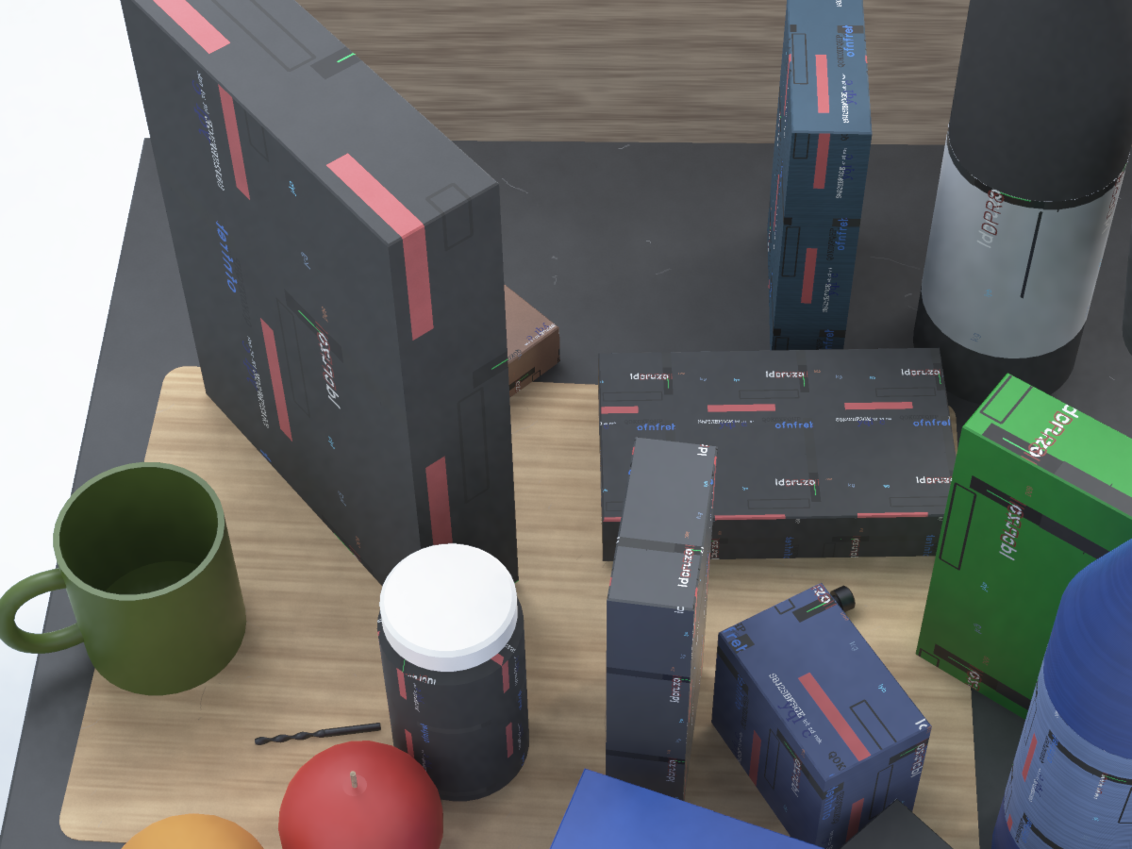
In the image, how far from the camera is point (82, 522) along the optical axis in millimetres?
1049

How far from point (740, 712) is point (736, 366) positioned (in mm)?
212

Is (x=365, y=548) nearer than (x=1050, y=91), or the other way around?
(x=1050, y=91)

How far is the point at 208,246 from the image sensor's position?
1.044m

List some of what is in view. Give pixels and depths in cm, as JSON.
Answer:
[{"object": "mug", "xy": [134, 555], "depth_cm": 109.6}]

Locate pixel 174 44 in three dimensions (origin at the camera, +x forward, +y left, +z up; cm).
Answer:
(93.9, 16.7, 16.2)

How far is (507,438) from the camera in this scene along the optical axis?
100.9 centimetres

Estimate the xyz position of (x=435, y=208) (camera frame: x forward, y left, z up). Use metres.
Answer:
(0.873, 0.052, 0.086)

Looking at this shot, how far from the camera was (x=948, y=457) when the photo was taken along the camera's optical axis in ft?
3.619

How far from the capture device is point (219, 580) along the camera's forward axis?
1028 mm

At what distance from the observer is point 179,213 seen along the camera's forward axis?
41.53 inches

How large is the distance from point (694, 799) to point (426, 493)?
19.1cm

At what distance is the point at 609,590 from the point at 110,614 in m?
0.259

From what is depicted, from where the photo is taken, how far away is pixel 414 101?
150.9 centimetres

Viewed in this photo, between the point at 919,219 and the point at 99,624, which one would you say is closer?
the point at 99,624

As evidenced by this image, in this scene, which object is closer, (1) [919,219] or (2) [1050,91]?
(2) [1050,91]

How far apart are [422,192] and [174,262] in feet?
1.305

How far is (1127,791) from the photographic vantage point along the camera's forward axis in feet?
2.896
